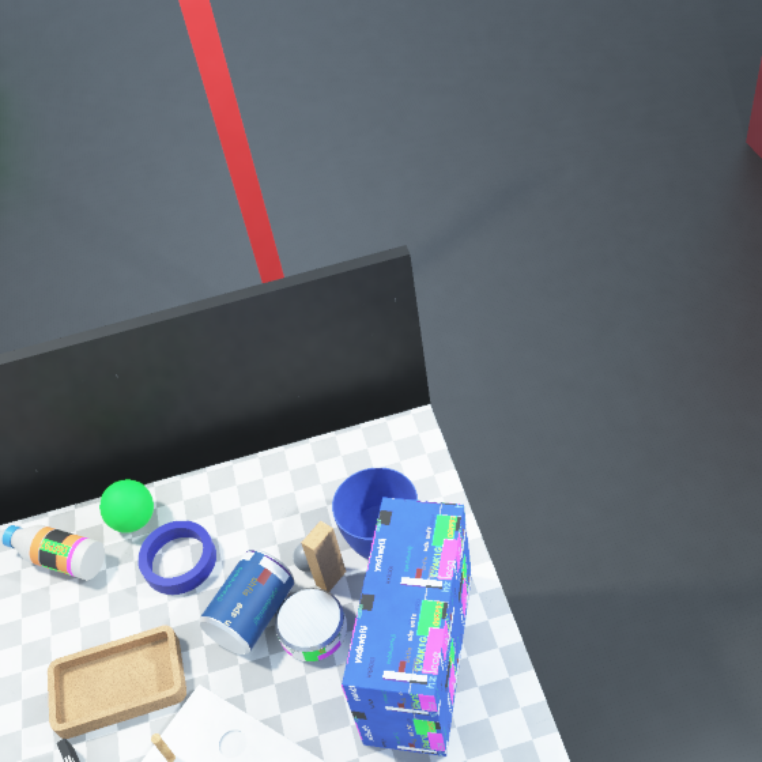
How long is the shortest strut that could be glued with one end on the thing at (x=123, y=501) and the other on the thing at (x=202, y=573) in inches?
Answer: 0.7 in
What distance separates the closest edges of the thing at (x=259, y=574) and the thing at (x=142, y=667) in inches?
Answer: 1.4 in
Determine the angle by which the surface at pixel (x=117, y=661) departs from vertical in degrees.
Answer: 89 degrees
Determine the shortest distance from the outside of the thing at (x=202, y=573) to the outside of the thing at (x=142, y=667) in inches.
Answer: 2.2 in
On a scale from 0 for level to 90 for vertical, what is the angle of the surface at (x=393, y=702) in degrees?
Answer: 90 degrees
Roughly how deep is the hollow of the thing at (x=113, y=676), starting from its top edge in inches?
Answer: 0.7 in
